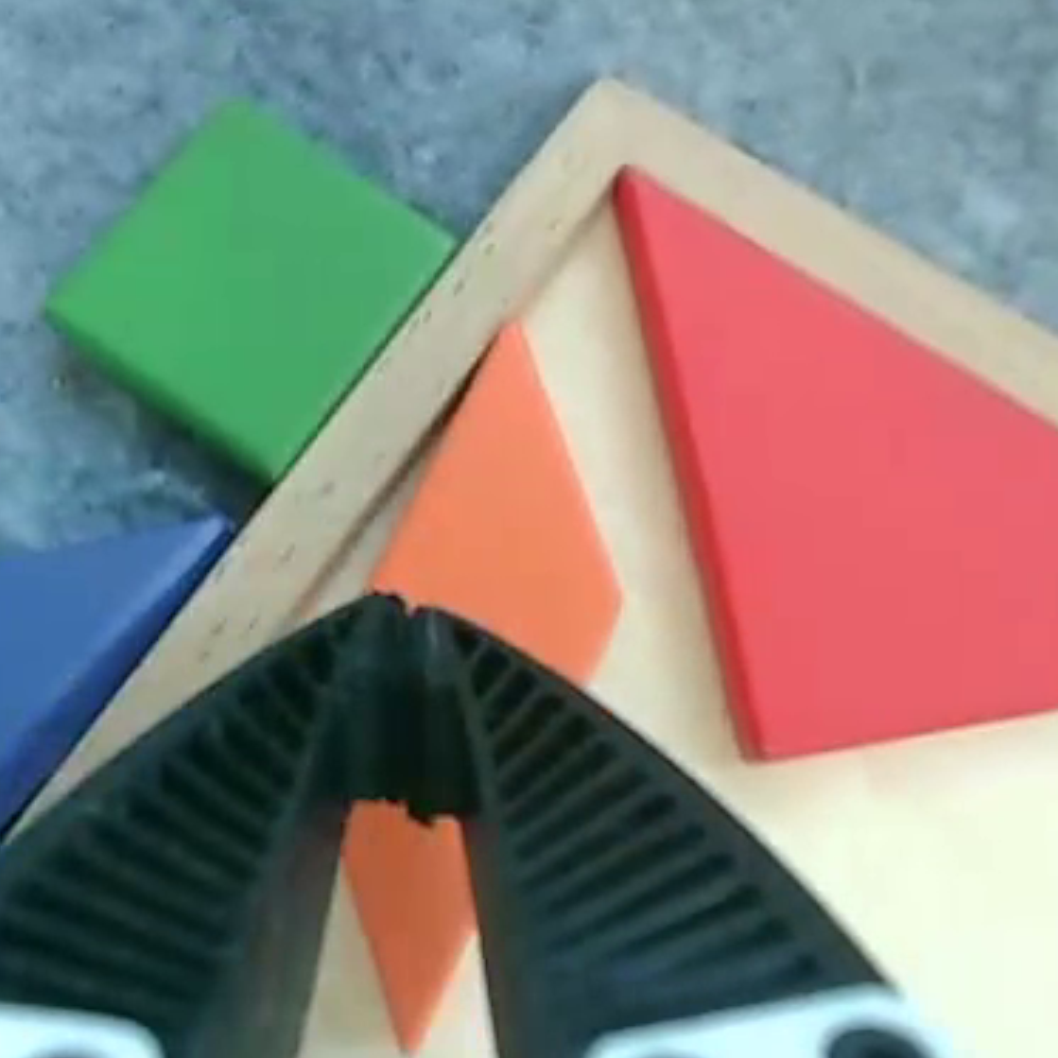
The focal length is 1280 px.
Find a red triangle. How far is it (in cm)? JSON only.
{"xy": [909, 480], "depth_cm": 13.8}
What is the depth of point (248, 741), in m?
0.099
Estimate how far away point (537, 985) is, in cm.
7.9
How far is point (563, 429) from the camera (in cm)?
14.8
